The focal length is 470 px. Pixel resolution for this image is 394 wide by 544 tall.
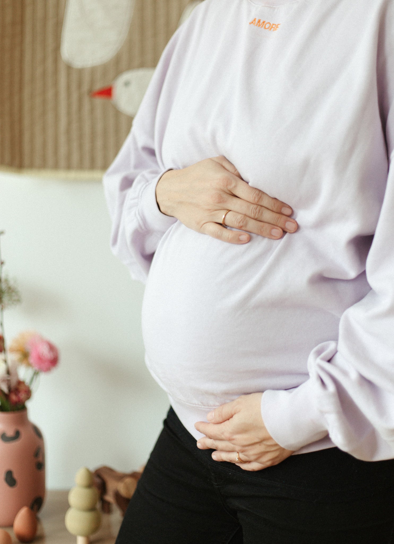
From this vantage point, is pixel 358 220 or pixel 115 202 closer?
pixel 358 220

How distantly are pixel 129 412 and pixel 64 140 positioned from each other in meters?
0.83

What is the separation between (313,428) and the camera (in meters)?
0.55

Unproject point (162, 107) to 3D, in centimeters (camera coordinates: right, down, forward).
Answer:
(-6, -30, 85)

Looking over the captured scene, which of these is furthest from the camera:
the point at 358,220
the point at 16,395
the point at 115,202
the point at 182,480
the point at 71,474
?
the point at 71,474

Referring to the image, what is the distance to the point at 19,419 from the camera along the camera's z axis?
1201 mm

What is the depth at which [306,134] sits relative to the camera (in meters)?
0.57

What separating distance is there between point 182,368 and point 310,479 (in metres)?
0.21

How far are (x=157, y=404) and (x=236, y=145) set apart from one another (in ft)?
3.29

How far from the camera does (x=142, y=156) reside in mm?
900

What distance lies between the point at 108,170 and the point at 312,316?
1.70ft

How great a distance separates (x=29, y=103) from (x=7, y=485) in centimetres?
102

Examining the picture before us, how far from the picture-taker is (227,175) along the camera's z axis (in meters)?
0.64

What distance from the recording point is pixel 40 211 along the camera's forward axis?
4.55 ft

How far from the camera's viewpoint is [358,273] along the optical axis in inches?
23.1

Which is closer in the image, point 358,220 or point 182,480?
point 358,220

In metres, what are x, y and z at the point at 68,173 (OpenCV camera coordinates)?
(-0.37, -0.28, 1.33)

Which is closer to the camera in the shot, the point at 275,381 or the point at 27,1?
the point at 275,381

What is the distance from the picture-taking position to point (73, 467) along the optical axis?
4.73 feet

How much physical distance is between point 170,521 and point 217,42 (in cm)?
76

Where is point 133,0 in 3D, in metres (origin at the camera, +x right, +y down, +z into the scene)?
(-0.17, -0.74, 1.28)

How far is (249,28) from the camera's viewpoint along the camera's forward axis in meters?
0.68

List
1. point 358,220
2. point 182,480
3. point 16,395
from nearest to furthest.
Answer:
point 358,220 < point 182,480 < point 16,395
